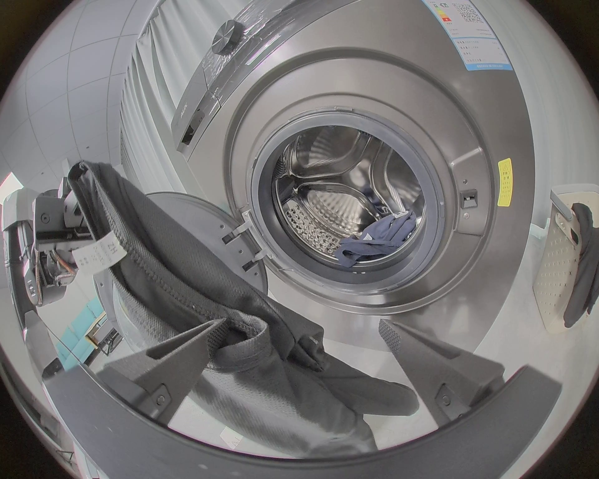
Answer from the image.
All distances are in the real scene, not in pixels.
Q1. How far does the spot at (315,201) sit from the spot at (233,174)?
A1. 36 cm

Q2. The spot at (441,224) is how far from the spot at (419,327)?
A2. 25 cm

Q3. Between the spot at (411,154) and the spot at (233,232), what's closest to the camera?
A3. The spot at (411,154)

Q4. What's the depth of the spot at (441,224) in this frame?
A4. 16 cm

